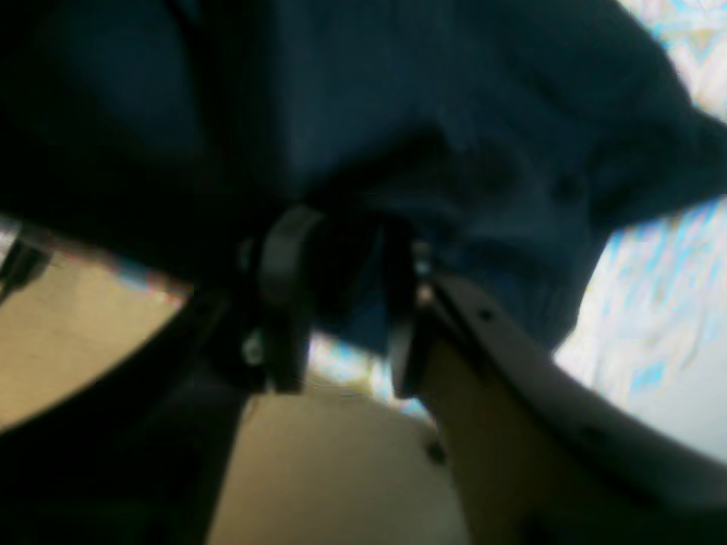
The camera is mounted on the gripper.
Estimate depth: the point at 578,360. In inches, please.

Maybe 10.6in.

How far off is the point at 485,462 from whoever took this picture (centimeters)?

Roughly 7.5cm from the viewpoint.

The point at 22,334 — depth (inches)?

The camera is 31.9in from the point at 22,334.

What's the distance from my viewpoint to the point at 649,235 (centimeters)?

Close to 24.6cm.

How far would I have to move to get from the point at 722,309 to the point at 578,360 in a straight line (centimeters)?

My estimate is 11.4cm.

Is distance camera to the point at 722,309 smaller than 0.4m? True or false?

true

